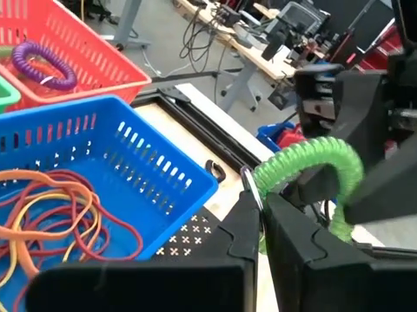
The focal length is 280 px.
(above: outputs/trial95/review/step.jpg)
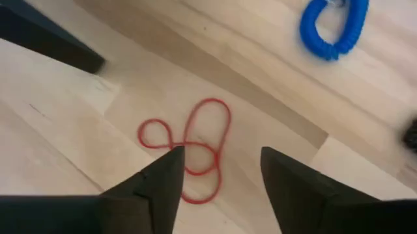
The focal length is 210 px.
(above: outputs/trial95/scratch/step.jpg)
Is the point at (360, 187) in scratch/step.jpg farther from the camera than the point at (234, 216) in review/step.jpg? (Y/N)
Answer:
Y
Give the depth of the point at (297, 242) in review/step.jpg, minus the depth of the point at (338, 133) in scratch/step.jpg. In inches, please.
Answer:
-3.3 inches
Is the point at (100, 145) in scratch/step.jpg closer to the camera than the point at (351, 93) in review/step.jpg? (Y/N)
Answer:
N
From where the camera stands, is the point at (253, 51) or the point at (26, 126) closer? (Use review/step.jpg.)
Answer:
the point at (26, 126)
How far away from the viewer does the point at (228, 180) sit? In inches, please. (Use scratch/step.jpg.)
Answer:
6.1 inches
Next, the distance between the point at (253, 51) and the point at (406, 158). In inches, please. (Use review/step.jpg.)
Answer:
69.8 inches
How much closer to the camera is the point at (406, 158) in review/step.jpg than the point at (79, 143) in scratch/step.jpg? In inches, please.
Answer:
3.0 inches
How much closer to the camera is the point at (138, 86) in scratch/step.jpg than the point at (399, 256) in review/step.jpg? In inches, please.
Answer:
11.9 inches
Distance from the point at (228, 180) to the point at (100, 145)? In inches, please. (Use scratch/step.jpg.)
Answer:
4.2 inches
